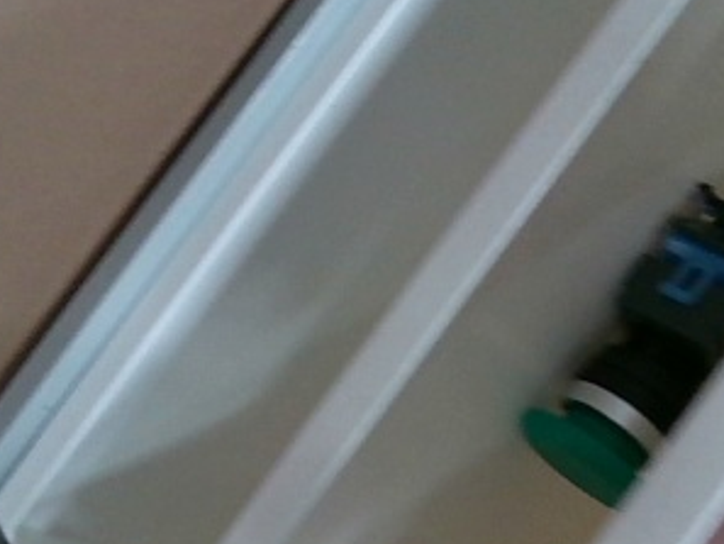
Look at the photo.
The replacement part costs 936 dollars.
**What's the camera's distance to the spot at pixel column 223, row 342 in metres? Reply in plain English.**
It's 0.248m away.

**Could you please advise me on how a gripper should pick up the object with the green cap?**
Grip it gently around its black body, taking care not to knock the pale dividers beside it.

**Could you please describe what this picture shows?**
The picture is a slightly blurry close-up of a pale container with light-coloured dividers, holding a black part with a green round cap, a silver ring and blue details, beside a brown surface.

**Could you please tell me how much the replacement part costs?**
The replacement part costs 936 dollars.

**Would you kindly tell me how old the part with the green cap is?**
I'm sorry, but its age can't be told from a photo.

